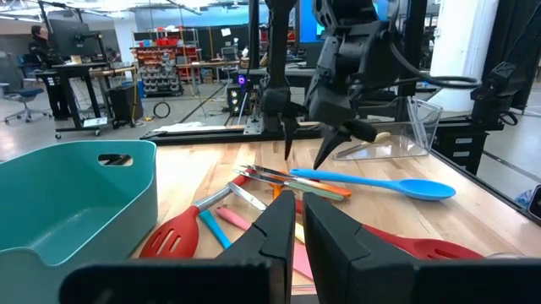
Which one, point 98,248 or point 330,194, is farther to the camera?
point 330,194

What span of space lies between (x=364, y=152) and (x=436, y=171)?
0.153 meters

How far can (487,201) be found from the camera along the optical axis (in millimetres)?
461

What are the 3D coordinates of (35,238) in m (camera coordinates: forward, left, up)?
(0.391, 0.343, -0.122)

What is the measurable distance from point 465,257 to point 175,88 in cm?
502.5

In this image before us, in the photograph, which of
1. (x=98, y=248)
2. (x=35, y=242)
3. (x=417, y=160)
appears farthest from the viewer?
(x=417, y=160)

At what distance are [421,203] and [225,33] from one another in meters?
4.950

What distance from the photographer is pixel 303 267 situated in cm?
33.7

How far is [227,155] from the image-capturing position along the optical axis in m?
0.684

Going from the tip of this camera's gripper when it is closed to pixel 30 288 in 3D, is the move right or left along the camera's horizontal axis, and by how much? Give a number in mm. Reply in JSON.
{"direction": "left", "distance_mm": 210}

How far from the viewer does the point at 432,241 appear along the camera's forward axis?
0.347 m

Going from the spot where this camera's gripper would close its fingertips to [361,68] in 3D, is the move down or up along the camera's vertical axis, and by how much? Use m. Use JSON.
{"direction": "up", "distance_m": 0.127}

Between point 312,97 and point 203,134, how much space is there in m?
0.500

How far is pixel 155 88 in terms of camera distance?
4723mm

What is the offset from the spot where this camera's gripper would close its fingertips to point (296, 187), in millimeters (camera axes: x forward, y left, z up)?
(393, -33, -43)

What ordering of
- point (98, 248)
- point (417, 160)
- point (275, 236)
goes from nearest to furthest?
1. point (275, 236)
2. point (98, 248)
3. point (417, 160)

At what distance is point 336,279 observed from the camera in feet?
0.223

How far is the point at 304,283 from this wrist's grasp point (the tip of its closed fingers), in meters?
0.246

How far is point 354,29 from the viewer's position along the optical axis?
35.5 cm

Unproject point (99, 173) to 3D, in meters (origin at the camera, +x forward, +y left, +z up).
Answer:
(0.456, 0.292, -0.032)

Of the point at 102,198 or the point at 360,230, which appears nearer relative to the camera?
the point at 360,230

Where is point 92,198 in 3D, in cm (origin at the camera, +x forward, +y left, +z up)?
(46.6, 31.0, -7.5)

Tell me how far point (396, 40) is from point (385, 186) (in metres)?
0.266

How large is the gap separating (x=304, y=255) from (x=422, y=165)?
38.9 centimetres

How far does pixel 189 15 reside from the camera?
4743 millimetres

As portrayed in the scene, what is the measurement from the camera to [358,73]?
1.149 ft
